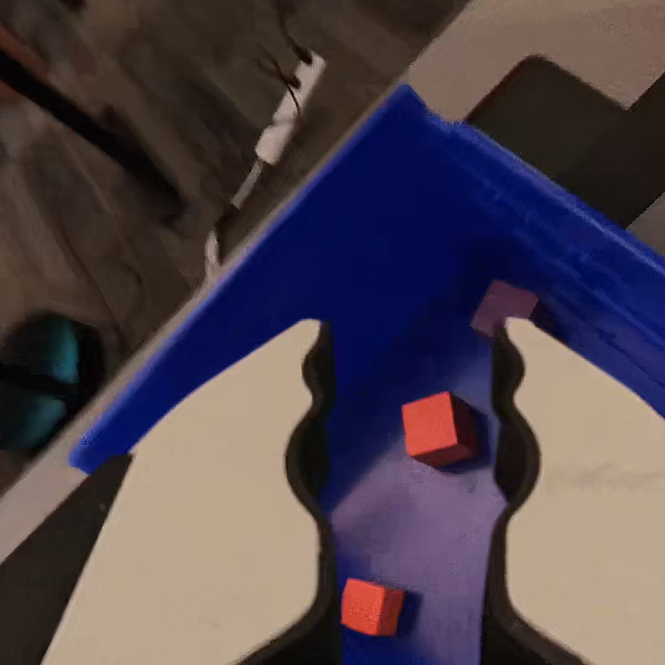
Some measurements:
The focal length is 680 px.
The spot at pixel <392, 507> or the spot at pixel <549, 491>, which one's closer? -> The spot at pixel <549, 491> sits closer.
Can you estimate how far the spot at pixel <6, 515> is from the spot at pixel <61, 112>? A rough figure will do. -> 1.50 m
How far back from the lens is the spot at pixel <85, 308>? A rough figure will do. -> Roughly 1.91 m.
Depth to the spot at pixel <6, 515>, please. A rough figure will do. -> Roughly 0.48 m.
